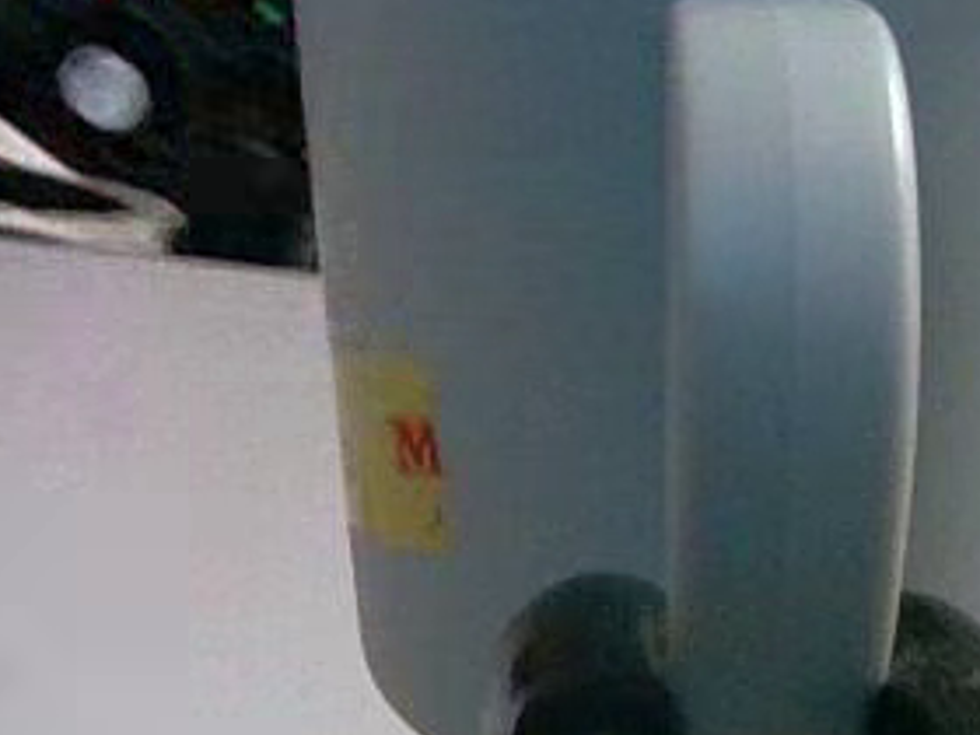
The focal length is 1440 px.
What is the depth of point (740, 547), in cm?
8.0
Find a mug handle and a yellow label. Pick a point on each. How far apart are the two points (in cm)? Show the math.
Mug handle: at (789, 103), depth ≈ 8.1 cm
Yellow label: at (393, 442), depth ≈ 12.8 cm
Difference in the image plane ≈ 3.5 cm
Depth difference = 12.8 − 8.1 = 4.7 cm
Total distance = √(difference in the image plane² + depth difference²) = √(3.5² + 4.7²) = 5.9 cm
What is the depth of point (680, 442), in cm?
8.0
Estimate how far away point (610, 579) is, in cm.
10.3
